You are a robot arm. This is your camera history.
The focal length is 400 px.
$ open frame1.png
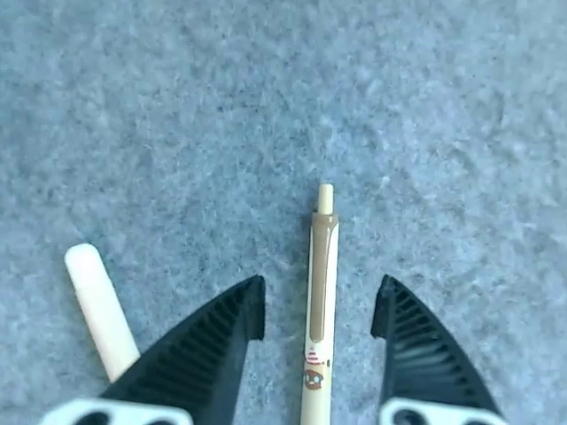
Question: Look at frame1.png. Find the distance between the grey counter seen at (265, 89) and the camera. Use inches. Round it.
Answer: About 6 in

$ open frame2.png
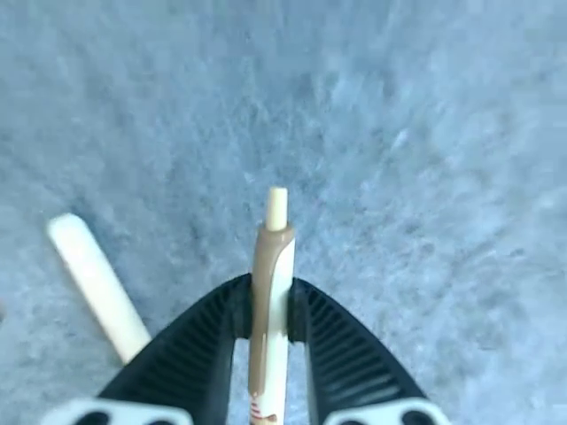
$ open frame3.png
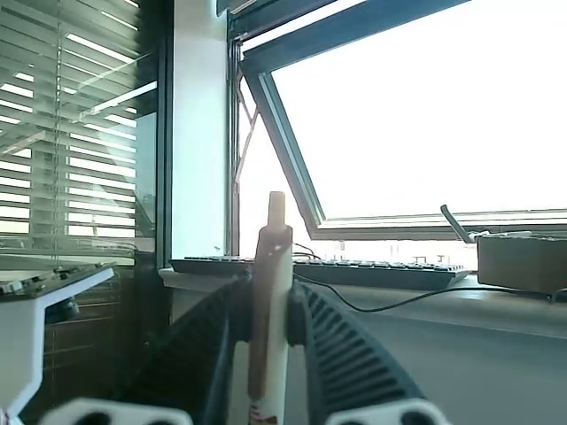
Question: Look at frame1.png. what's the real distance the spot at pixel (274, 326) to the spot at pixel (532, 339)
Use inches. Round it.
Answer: About 4 in

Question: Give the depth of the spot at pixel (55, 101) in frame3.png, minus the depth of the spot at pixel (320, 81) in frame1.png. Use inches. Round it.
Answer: 19 in

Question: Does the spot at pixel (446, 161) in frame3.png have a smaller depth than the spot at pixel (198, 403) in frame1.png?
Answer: No

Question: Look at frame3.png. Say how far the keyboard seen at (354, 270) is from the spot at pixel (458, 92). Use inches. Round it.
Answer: About 15 in

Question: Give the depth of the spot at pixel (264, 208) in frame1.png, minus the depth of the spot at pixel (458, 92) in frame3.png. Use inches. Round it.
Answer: -20 in

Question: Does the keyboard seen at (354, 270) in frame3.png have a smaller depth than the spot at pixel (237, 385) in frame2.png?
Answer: No

